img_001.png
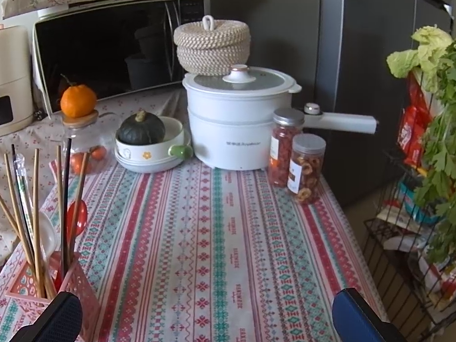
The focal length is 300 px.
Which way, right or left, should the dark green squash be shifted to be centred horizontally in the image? right
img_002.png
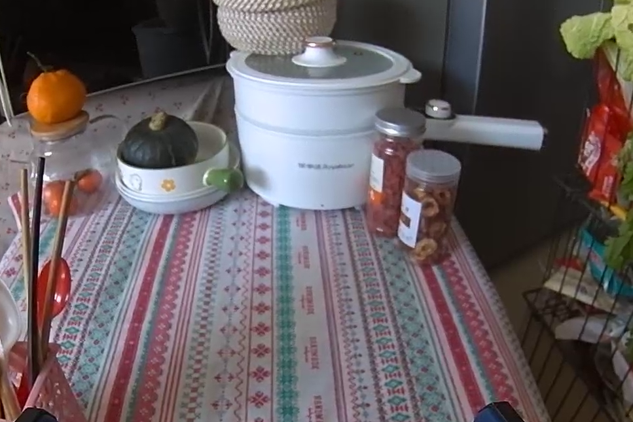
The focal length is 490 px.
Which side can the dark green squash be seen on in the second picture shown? left
